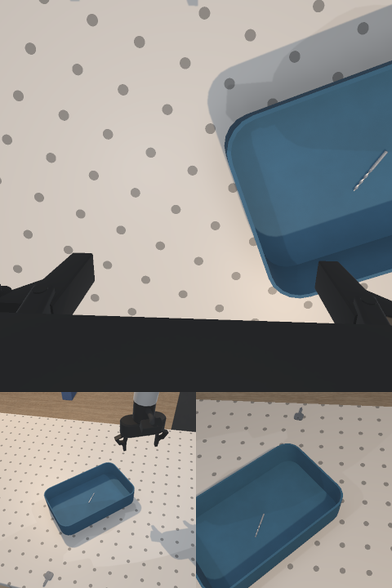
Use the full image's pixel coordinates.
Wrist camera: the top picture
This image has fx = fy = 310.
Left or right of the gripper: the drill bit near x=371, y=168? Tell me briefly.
Compared with the jaws, the drill bit near x=371, y=168 is off to the right.
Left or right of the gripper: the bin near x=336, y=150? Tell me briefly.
Compared with the jaws, the bin near x=336, y=150 is off to the right.
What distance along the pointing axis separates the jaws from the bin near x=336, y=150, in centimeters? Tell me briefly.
Along the tool axis, the bin near x=336, y=150 sits beyond the tool tip by 22 cm.
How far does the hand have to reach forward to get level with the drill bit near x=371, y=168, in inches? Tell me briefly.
To be level with the drill bit near x=371, y=168, the gripper must still advance 9 in.
